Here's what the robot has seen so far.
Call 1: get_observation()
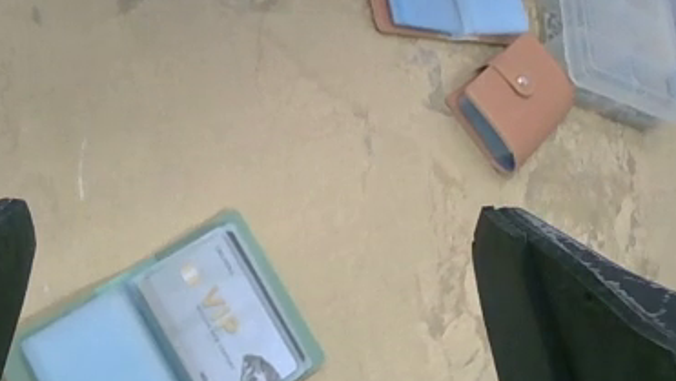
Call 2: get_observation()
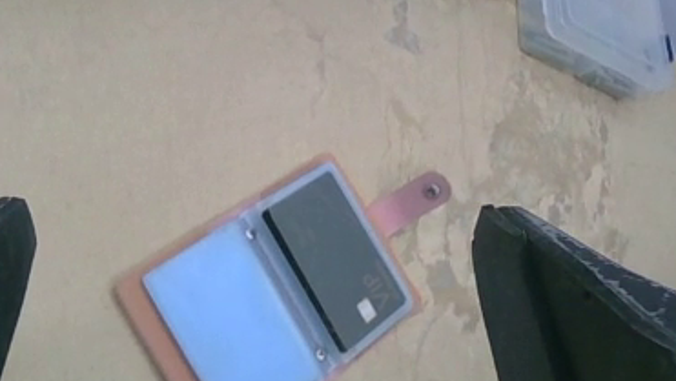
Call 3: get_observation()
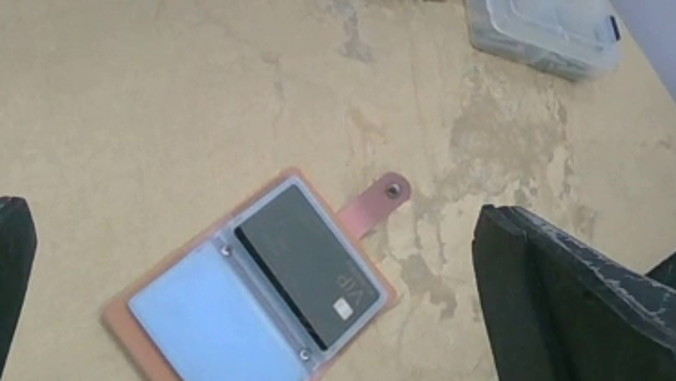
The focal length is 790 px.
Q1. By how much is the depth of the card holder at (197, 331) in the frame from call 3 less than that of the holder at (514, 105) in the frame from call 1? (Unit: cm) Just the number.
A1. 18.2

